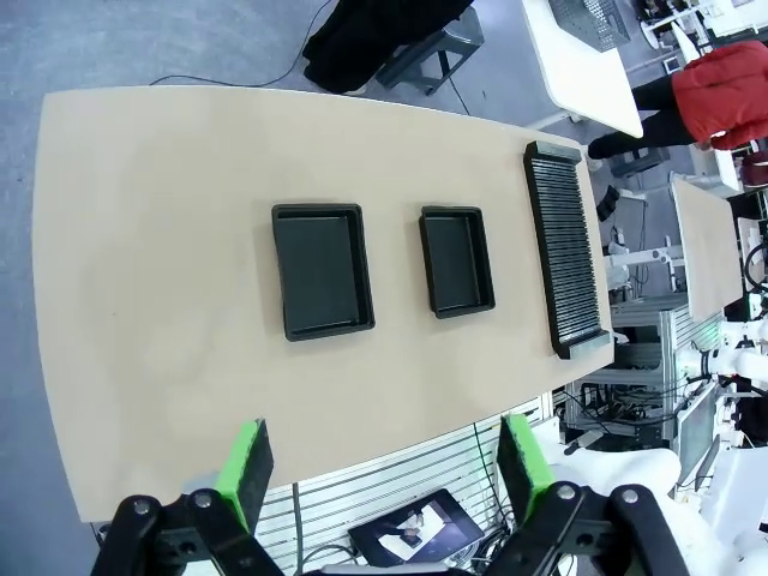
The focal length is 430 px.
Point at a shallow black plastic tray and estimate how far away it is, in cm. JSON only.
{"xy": [318, 237], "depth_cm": 63.7}
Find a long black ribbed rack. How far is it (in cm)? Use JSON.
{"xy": [577, 333], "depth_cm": 92.0}
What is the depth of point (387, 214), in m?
0.705
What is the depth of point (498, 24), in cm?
234.6
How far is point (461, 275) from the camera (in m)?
0.778
